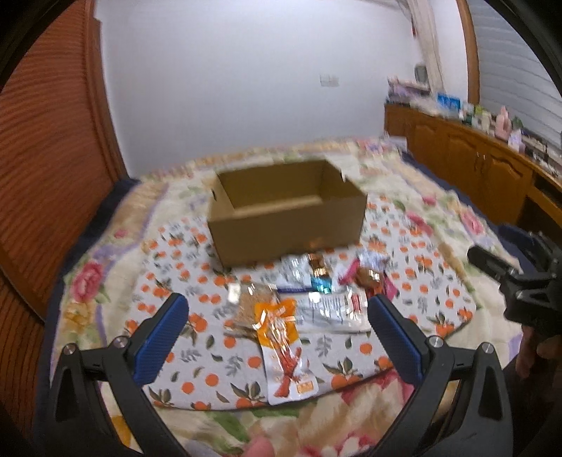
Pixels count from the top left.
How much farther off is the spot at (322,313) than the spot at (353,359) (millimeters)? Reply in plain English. It's 55 millimeters farther away.
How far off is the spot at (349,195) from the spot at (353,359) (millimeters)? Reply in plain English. 346 millimeters or so.
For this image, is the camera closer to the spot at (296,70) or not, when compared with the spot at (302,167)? no
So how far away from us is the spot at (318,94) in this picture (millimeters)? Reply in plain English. The camera is 1609 millimeters from the spot at (318,94).
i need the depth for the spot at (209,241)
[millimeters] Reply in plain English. Roughly 516 millimeters.
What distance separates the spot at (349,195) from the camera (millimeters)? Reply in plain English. 472 millimeters, roughly.
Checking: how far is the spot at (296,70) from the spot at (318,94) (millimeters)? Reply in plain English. ~292 millimeters
